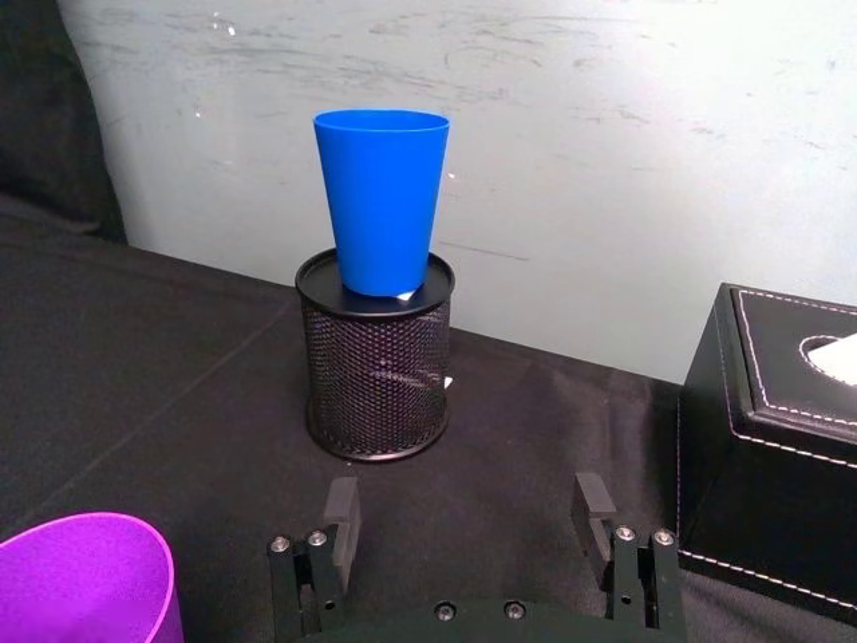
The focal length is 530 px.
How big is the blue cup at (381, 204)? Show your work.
True size ≈ 9.5 cm
Edges: (381, 110), (381, 295)
Apparent size = 295 − 110 = 185 px
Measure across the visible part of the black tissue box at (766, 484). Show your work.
True size ≈ 15.1 cm
Edges: (766, 292), (766, 594)
Apparent size = 594 − 292 = 302 px
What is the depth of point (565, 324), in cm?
67.2
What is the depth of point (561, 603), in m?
0.231
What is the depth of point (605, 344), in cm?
66.2
